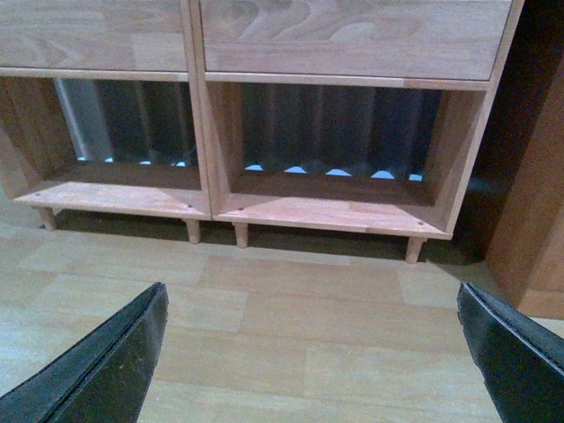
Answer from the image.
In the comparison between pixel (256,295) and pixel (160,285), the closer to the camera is pixel (160,285).
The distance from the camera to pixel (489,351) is 3.4 inches.
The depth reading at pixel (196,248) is 38.2 inches.
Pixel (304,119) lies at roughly 42.9 inches from the camera.
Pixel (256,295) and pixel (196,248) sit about 9.7 inches from each other.
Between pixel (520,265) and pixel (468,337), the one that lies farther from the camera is pixel (520,265).
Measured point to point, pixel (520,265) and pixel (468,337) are 33.1 inches apart.
